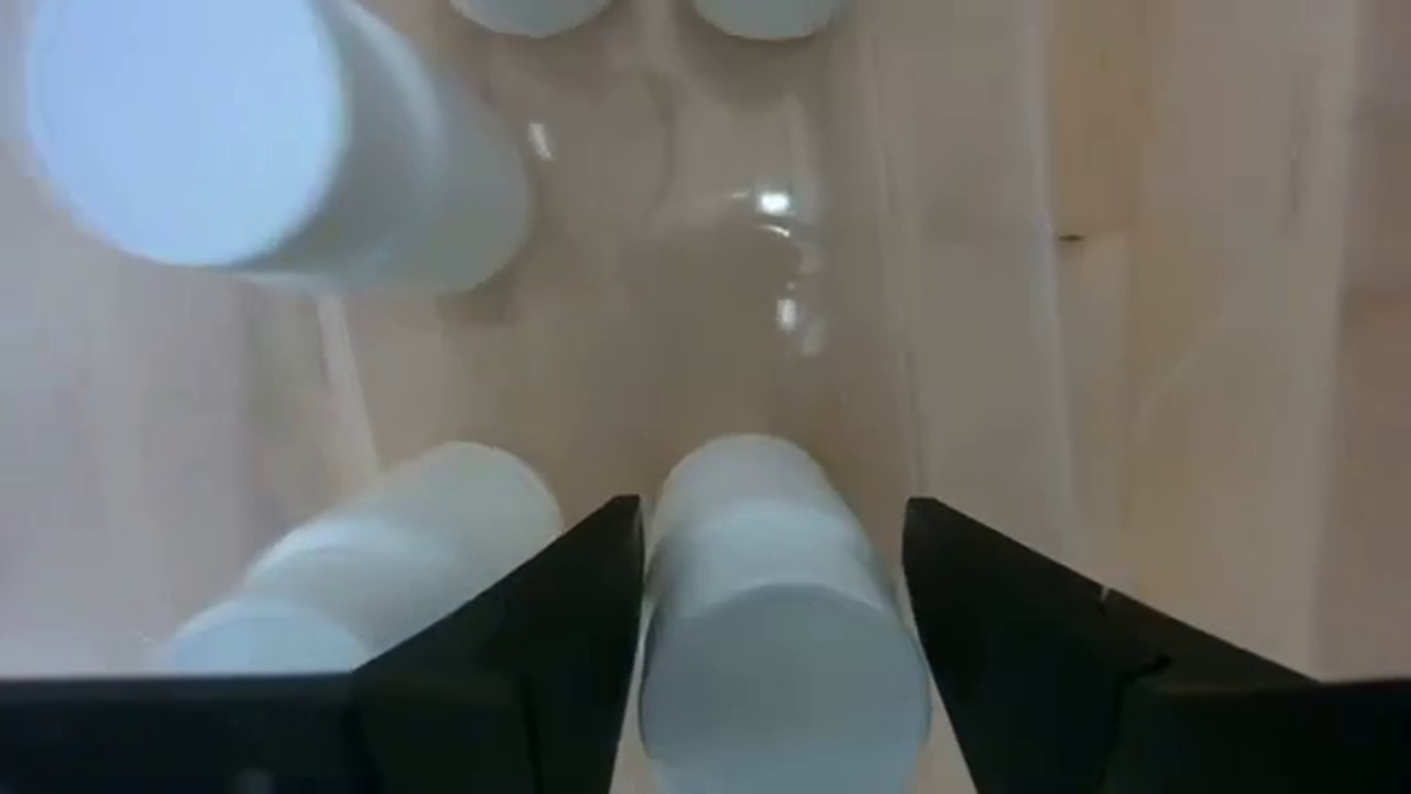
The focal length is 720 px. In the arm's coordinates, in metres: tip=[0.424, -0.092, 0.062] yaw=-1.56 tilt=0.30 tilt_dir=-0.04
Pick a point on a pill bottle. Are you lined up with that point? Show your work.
Pill bottle: at (772, 664)
Spot straight below the gripper: (777, 528)
Offset right in the image ≈ -0.003 m
Offset up in the image ≈ -0.014 m
Image right, in the arm's axes = (cos(yaw), sin(yaw)) = (cos(-1.56), sin(-1.56)) = (0.011, -1.000)
Image up, in the arm's axes = (-sin(yaw), cos(yaw)) = (1.000, 0.011)
Move = offset right × image right + offset up × image up = -0.003 × (0.011, -1.000) + (-0.014) × (1.000, 0.011) = (-0.014, 0.003) m
Target = tip + move = (0.424, -0.092) + (-0.014, 0.003) = (0.410, -0.089) m
Length of the move = √((-0.014)² + 0.003²) = 0.014 m
Lined up (within 0.02 m)? 0.014 < 0.02, so yes
